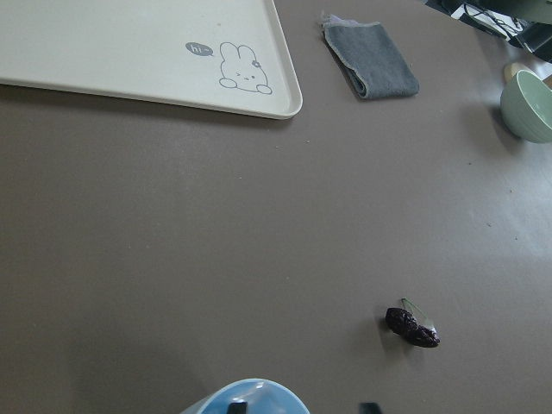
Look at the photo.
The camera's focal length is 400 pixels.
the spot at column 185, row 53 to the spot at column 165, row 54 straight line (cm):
2.1
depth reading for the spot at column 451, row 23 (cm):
74.6
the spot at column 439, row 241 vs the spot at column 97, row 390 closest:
spot at column 97, row 390
